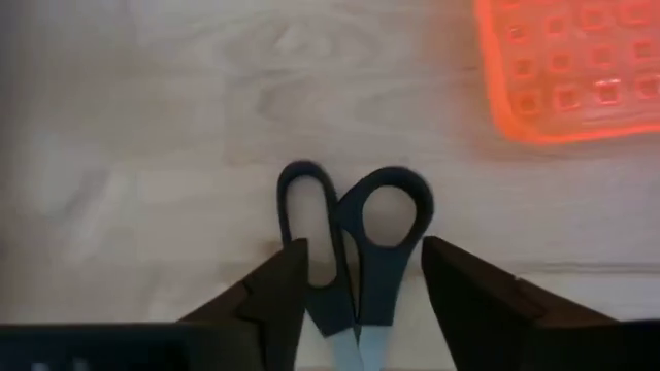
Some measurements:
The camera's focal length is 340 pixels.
Q1. Which is closer to where the photo was taken from, point (402, 325) or point (485, 283)?
A) point (485, 283)
B) point (402, 325)
A1. A

Q2. Compute the depth of point (133, 315) in camera coordinates.
A) 177mm
B) 96mm
A2. A

Q3. is the camera less than 170mm away from point (440, 268)
A) Yes
B) No
A3. A

Q4. How much distance separates the camera from point (455, 80)?
A) 169mm
B) 314mm
A4. A

Q5. How much distance lies between point (85, 233) and point (455, 80), point to point?
A) 98mm
B) 213mm
C) 313mm
D) 145mm
A5. B

Q6. How much distance lies between point (485, 283) and point (402, 325), point to point?
A) 32mm
B) 108mm
C) 59mm
A6. B

Q7. Estimate depth: point (52, 65).
A) 185mm
B) 377mm
A7. A

